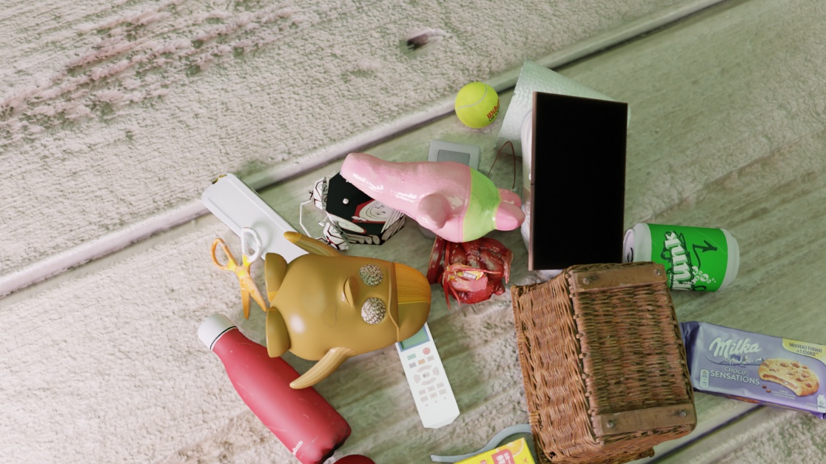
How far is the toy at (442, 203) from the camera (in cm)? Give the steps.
Opposite edges: (350, 153), (488, 232)
Real size across the view: about 20.3 cm
Apparent size = sqrt((488 - 350)^2 + (232 - 153)^2) = 159 px
Focal length: about 680 px
Depth = focal length * real size / apparent size = 680 * 20.3 / 159 = 86.8 cm
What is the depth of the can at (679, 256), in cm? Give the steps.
Opposite edges: (623, 253), (739, 261)
Real size across the view: about 15.9 cm
Apparent size = sqrt((739 - 623)^2 + (261 - 253)^2) = 116 px
Depth = focal length * real size / apparent size = 680 * 15.9 / 116 = 93.2 cm
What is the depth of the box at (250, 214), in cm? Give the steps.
Opposite edges: (211, 183), (294, 258)
Real size across the view: about 15.6 cm
Apparent size = sqrt((294 - 211)^2 + (258 - 183)^2) = 112 px
Depth = focal length * real size / apparent size = 680 * 15.6 / 112 = 94.7 cm
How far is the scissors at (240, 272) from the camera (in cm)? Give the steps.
Opposite edges: (217, 237), (246, 319)
Real size across the view: about 11.8 cm
Apparent size = sqrt((246 - 217)^2 + (319 - 237)^2) = 87 px
Depth = focal length * real size / apparent size = 680 * 11.8 / 87 = 92.2 cm
